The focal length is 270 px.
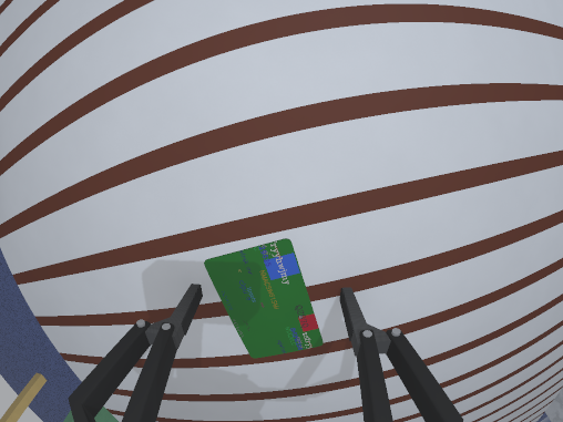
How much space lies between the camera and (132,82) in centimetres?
12.5

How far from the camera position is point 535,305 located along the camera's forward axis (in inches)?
6.48

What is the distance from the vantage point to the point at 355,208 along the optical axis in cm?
14.3

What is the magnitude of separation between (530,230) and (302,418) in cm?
25.6

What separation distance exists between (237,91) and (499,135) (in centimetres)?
15.8

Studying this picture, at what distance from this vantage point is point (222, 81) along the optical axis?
0.126 meters

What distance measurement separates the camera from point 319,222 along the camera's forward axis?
14.6 centimetres

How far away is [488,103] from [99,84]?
233 millimetres

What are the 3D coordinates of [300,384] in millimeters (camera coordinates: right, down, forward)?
(16, 140, 187)

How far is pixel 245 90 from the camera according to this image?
4.99 inches

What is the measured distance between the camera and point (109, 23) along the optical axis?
113 mm

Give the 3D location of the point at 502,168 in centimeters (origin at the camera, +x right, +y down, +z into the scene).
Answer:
(14.2, -2.8, 13.2)

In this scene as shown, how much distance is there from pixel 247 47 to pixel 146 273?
0.148m

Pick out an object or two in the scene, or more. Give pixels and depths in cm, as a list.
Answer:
- card (266, 298): 16.0 cm

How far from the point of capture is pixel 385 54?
0.119 metres

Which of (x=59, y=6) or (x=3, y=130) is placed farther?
(x=3, y=130)
